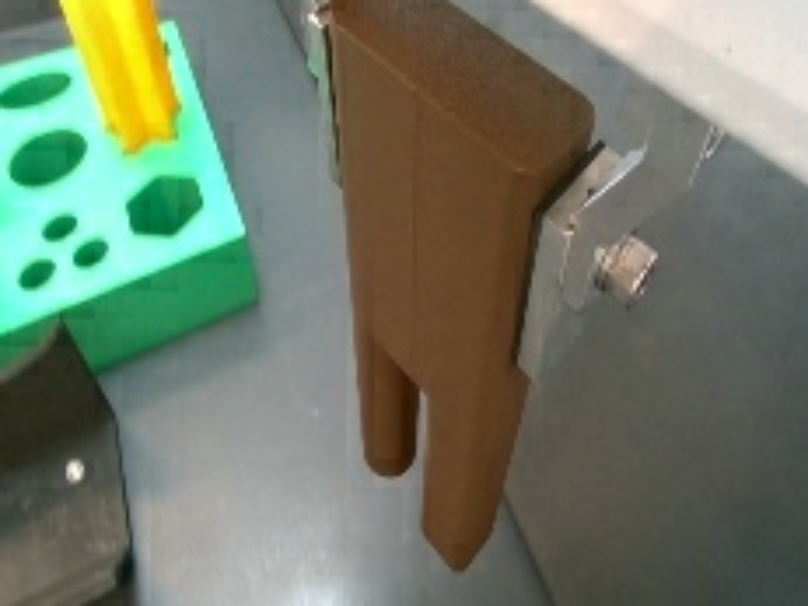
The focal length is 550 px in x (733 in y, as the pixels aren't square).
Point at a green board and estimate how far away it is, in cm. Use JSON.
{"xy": [138, 250], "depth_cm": 34.9}
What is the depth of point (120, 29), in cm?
35.1
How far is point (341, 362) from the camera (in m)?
0.37
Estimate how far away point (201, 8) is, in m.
0.59
